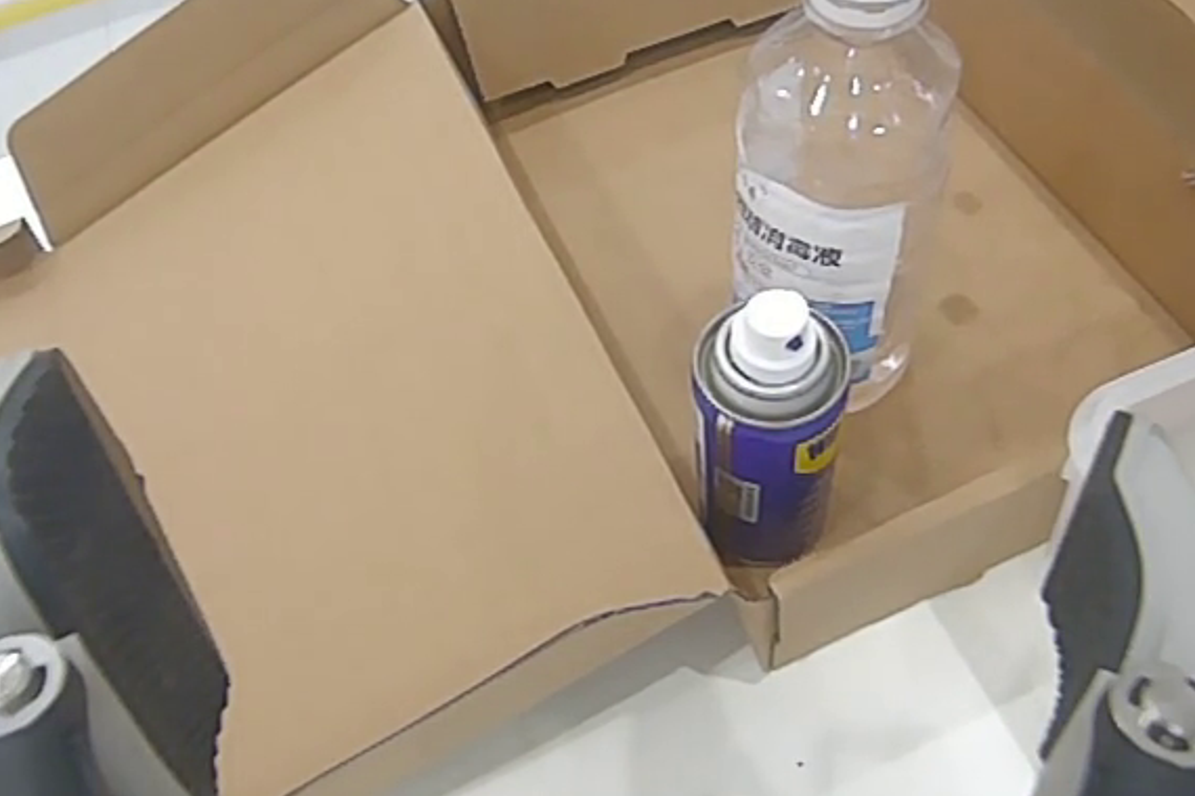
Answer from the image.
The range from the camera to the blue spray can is 264 millimetres.
